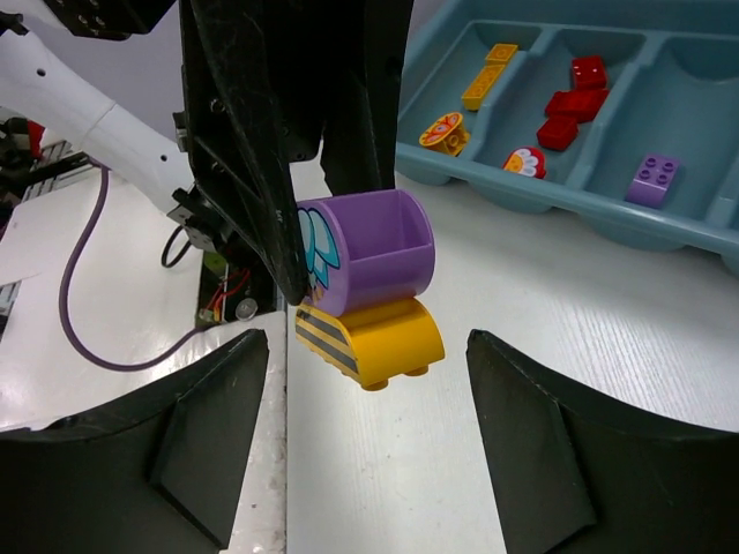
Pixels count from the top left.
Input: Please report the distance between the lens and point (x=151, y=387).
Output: Point (x=151, y=387) sits about 9.6 cm away.
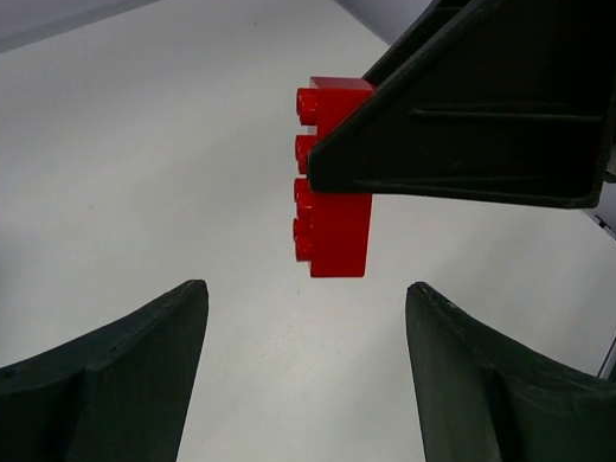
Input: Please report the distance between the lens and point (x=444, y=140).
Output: Point (x=444, y=140) sits about 12.9 cm away.
